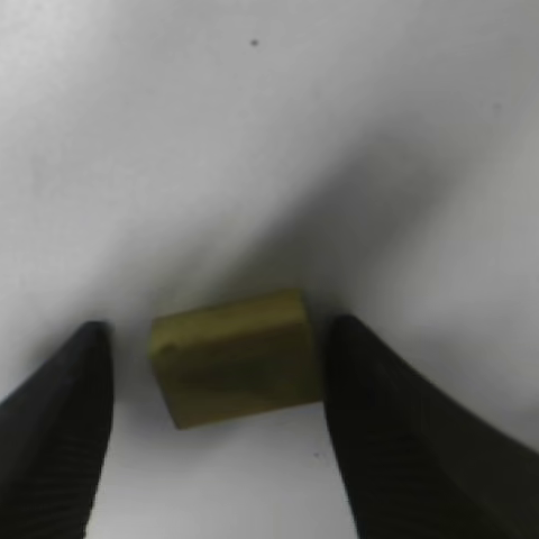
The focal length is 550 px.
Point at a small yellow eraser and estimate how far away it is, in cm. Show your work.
Location: (235, 357)
Endpoints: (156, 375), (315, 342)
Apparent span = √((315 - 156)² + (375 - 342)²) = 162 px
Real span ≈ 3.2 cm
Depth = focal length × real span / apparent span = 550 × 3.2 / 162 = 10.9 cm
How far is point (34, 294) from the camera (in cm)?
11.4
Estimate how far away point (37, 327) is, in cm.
11.7
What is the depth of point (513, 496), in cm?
6.1
